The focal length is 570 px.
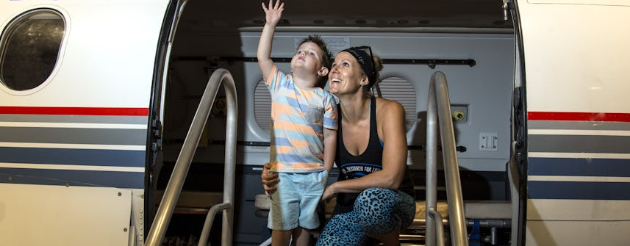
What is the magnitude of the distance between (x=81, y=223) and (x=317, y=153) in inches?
49.5

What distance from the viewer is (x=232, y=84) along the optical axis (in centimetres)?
297

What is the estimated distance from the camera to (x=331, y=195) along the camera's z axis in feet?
9.48

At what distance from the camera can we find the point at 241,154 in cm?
501

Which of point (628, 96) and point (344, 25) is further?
point (344, 25)

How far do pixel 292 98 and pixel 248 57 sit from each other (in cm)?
211

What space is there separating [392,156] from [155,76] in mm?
1258

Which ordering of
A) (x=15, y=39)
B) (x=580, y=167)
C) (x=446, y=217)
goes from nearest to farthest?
(x=580, y=167) < (x=15, y=39) < (x=446, y=217)

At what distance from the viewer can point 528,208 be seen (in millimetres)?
2755

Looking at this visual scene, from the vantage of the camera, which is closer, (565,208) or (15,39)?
(565,208)

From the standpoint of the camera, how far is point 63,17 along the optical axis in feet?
10.4

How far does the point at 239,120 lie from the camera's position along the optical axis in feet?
16.4

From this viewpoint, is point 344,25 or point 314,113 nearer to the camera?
point 314,113

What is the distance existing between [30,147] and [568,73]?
2768 millimetres

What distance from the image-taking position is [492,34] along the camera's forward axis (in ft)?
15.8

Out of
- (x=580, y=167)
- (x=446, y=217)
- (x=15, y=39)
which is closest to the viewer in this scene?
(x=580, y=167)

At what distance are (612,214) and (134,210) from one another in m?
2.38

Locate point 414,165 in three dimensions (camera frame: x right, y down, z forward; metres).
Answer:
(0.85, 0.36, 4.85)

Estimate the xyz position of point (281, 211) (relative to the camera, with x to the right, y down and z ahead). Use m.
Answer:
(-0.17, 0.44, 2.87)

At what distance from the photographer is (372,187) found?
2759mm

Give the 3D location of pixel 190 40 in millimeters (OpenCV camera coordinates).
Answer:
(-1109, -741, 5086)

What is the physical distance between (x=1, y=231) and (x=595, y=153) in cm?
303

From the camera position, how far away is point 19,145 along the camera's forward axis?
301 cm
